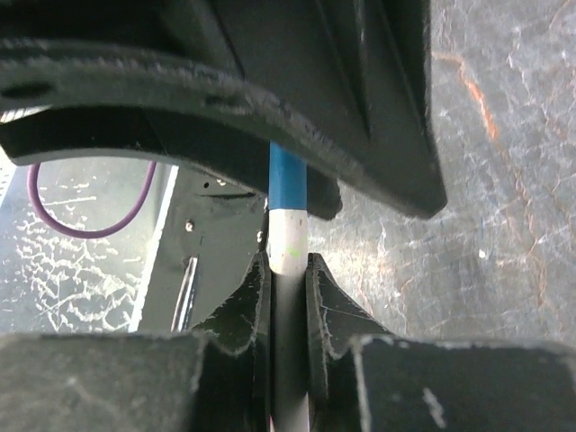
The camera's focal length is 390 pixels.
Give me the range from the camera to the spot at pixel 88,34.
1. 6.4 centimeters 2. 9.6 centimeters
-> 1
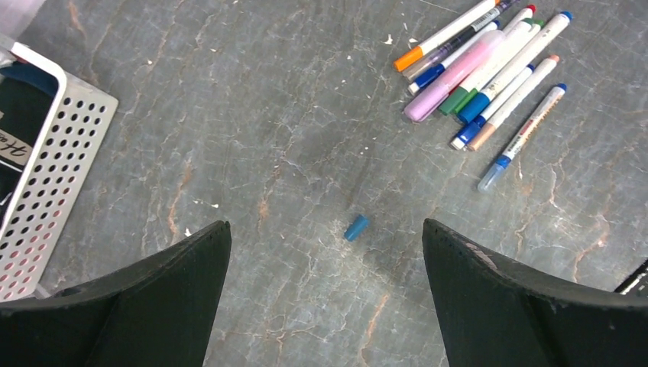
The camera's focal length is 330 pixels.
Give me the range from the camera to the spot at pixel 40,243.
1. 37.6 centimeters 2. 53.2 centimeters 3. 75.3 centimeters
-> 1
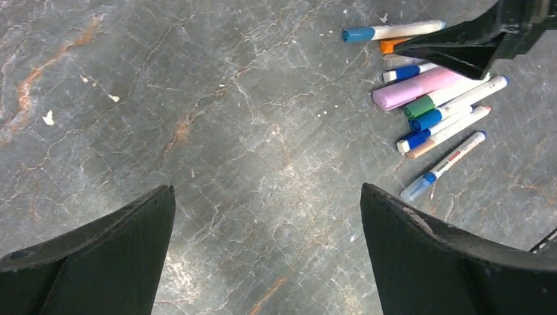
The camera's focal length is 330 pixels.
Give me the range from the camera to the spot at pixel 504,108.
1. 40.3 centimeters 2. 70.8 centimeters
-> 1
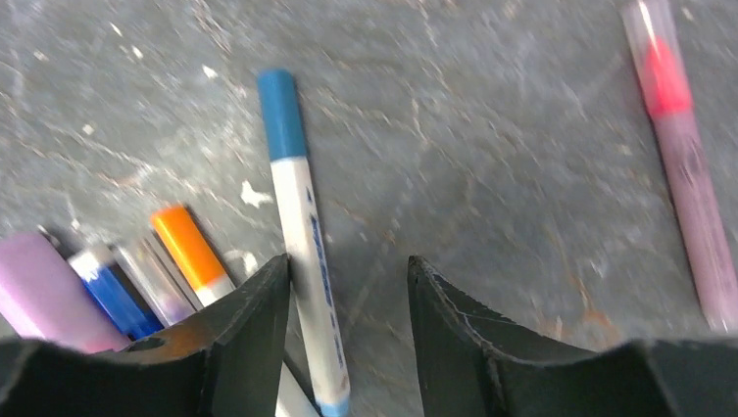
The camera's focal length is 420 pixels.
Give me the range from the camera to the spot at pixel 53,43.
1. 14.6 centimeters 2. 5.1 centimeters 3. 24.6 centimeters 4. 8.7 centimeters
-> 1
